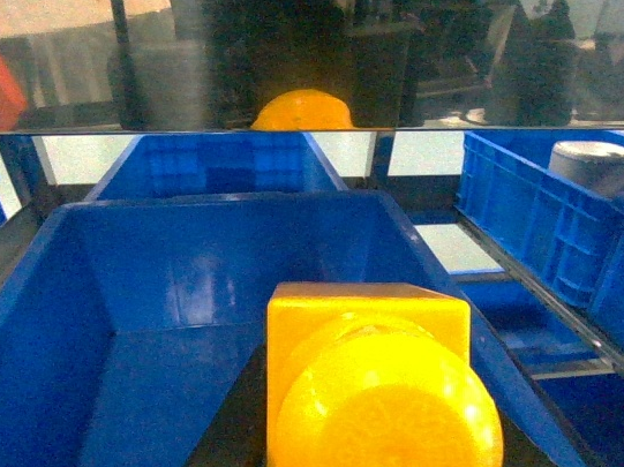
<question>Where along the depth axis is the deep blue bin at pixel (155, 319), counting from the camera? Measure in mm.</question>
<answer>558 mm</answer>
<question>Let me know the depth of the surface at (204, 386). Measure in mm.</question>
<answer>493 mm</answer>
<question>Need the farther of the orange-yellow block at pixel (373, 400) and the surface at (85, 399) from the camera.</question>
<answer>the surface at (85, 399)</answer>
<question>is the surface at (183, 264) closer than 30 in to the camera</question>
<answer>yes</answer>
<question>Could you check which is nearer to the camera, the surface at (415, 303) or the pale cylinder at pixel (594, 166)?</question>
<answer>the surface at (415, 303)</answer>
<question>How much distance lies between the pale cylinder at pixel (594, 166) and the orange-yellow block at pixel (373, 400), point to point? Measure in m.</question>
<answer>0.94 m</answer>
